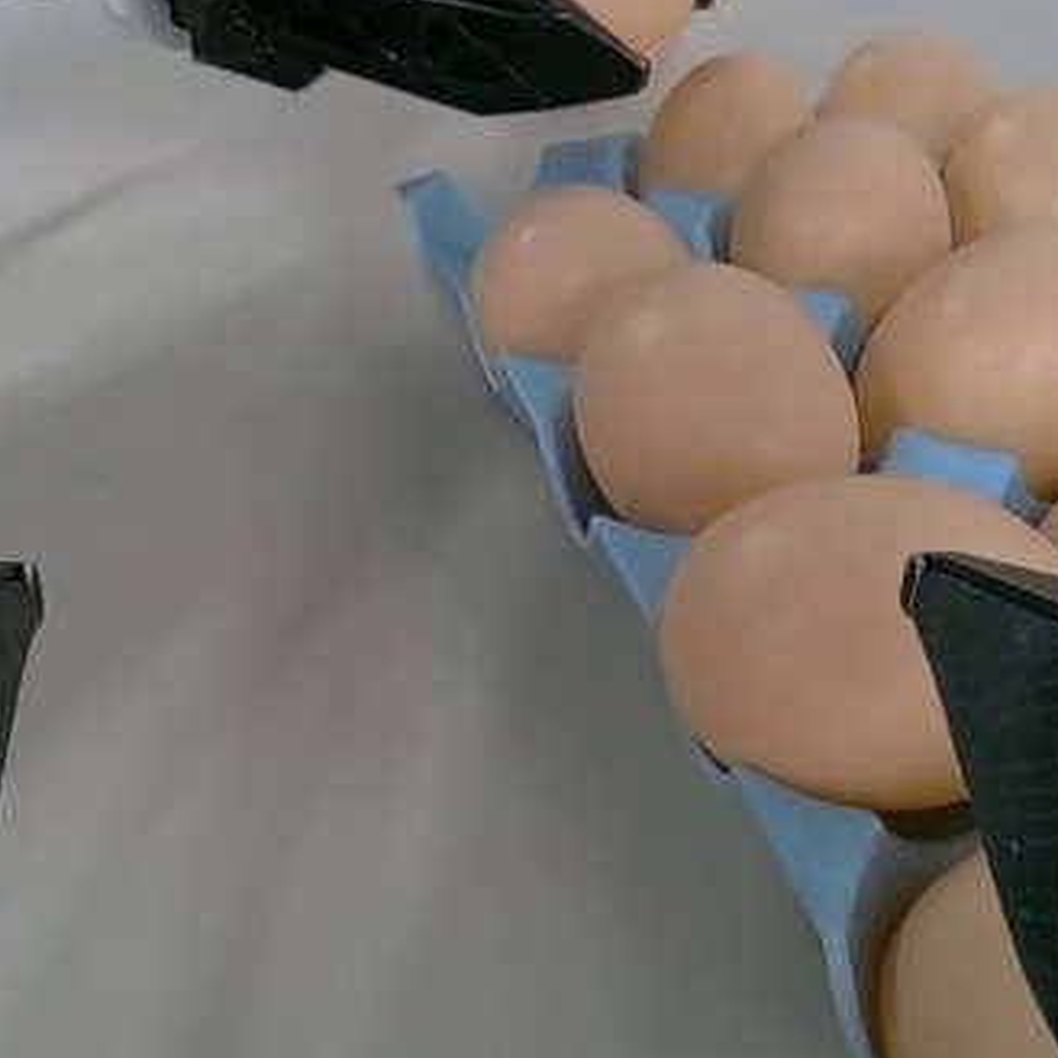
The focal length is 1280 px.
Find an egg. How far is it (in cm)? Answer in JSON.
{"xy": [714, 401], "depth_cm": 17.9}
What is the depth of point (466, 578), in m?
0.222
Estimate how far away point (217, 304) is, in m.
0.301
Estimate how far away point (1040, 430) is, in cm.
18.4
